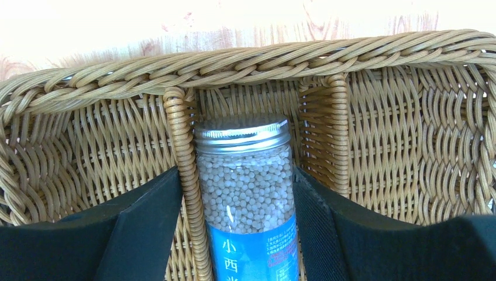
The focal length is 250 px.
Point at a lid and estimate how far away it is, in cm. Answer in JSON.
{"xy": [236, 134], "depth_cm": 12.2}
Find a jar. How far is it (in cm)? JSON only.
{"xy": [243, 147], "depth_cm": 12.4}
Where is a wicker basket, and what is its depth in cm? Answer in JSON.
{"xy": [385, 99], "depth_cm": 18.9}
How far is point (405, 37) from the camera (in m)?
0.127
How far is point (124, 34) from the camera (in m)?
0.177
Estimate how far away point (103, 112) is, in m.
0.176
